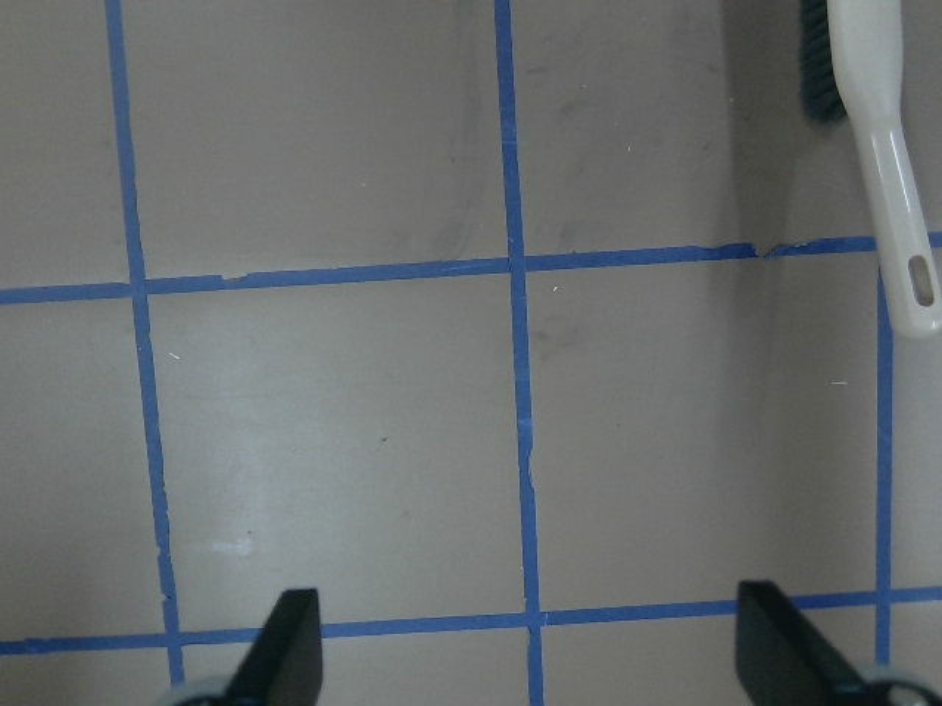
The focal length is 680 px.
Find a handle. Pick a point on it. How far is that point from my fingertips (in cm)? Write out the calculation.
Where the fingertips would meet: at (525, 601), depth ≈ 16.0 cm
Handle: at (907, 265), depth ≈ 35.7 cm
Ahead = object depth - fingertip depth = 35.7 - 16.0 = 19.7 cm
Right of the fingertips ≈ 21.6 cm
Down from the fingertips ≈ -10.5 cm
Total distance = √(ahead² + right² + down²) = √(19.7² + 21.6² + (-10.5)²) = 31.1 cm
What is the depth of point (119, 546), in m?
0.456
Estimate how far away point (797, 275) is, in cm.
44.1
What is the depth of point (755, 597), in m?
0.136
